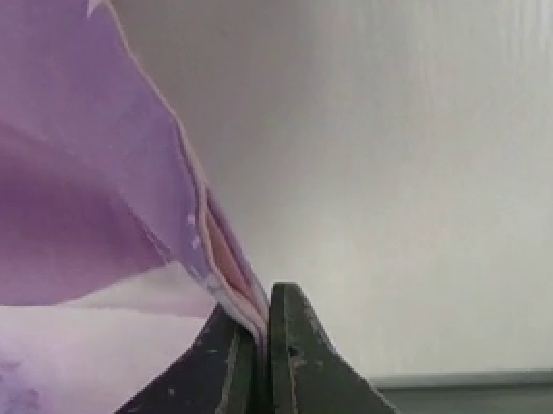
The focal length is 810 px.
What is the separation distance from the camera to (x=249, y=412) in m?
0.090

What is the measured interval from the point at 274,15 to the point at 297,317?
0.104 meters

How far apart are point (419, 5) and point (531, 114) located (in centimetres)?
4.3

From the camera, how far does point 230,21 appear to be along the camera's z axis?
0.203 m

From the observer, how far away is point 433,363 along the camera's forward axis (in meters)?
0.268

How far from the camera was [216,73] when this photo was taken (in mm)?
213

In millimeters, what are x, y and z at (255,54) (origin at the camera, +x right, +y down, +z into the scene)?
(-5, -39, 208)

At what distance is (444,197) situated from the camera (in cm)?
22.9

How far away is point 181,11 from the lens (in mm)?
203

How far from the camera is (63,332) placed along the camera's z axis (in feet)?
0.745

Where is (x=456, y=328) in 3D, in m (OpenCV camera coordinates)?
(0.057, 0.038, 0.258)

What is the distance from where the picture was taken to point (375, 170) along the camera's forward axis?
22.5cm

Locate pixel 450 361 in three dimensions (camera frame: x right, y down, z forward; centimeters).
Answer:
(5.7, 5.0, 26.7)

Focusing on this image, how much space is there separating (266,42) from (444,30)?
0.045 metres

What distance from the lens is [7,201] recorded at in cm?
20.3

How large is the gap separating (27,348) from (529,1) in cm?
16.5
